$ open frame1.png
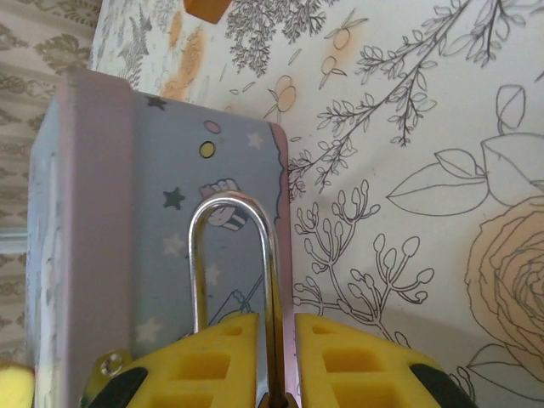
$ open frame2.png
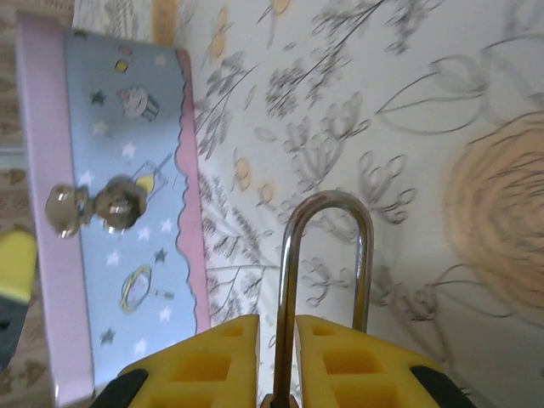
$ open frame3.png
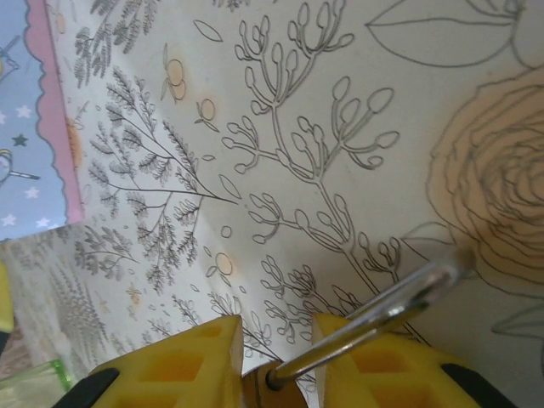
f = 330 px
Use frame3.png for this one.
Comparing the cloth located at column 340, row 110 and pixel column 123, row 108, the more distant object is pixel column 123, row 108.
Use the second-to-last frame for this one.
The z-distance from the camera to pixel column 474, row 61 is 7 cm.
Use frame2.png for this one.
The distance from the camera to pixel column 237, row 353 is 7 cm.
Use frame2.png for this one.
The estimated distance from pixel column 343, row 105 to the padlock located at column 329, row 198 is 3 cm.
